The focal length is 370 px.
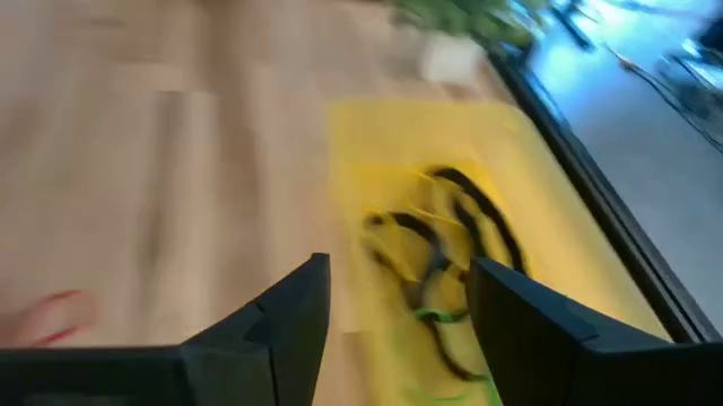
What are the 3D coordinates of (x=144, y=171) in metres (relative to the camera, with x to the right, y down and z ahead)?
(-0.180, -0.025, 0.289)

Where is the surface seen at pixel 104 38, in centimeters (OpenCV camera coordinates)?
(-27.0, -16.8, 36.7)

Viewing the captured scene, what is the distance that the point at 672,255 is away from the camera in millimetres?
1599

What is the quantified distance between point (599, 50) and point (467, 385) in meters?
3.243

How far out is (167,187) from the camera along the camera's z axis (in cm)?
28.6

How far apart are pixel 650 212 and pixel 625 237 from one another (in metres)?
1.809

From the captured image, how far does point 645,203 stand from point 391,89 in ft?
6.214

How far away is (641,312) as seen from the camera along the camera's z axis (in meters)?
0.276

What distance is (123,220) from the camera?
0.262 m

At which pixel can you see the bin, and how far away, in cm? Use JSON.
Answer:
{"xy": [373, 134], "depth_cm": 32.0}

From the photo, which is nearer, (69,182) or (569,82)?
(69,182)

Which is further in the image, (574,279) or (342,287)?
(574,279)

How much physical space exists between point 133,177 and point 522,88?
433 millimetres

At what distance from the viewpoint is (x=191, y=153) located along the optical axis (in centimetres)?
30.9

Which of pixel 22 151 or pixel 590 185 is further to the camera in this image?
pixel 590 185

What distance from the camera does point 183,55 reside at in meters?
0.379

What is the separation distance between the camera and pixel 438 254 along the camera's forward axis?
289 millimetres

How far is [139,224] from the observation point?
263mm
